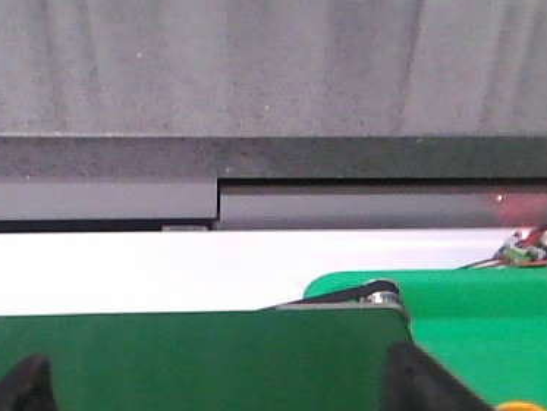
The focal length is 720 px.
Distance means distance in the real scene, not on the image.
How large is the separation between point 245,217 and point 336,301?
0.617 ft

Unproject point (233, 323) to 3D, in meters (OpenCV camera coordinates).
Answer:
(-0.023, 0.069, 0.421)

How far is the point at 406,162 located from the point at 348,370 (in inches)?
9.29

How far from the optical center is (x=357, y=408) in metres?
0.378

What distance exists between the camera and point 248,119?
0.583m

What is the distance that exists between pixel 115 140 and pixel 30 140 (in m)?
0.065

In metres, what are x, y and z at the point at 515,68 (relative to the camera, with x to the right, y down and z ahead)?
(0.224, -0.128, 0.698)

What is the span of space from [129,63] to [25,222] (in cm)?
17.6

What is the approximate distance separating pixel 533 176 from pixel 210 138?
264mm

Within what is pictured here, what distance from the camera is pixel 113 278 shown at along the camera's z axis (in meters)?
0.557

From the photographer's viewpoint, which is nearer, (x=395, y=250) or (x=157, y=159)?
(x=157, y=159)

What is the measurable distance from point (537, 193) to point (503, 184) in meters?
0.029

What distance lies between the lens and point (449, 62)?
70.4cm

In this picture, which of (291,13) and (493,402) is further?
(291,13)

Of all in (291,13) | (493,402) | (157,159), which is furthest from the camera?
(291,13)

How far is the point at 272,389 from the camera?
38.3 centimetres

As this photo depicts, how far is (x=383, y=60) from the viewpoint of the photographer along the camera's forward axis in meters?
0.700

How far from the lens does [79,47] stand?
689 millimetres

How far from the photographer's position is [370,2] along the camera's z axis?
2.782 ft

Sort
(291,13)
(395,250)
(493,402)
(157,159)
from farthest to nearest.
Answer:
1. (291,13)
2. (395,250)
3. (157,159)
4. (493,402)

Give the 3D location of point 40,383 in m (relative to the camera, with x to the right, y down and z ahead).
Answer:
(-0.033, 0.025, 0.099)

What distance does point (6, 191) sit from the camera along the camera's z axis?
1.892ft

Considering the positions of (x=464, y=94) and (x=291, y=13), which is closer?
(x=464, y=94)
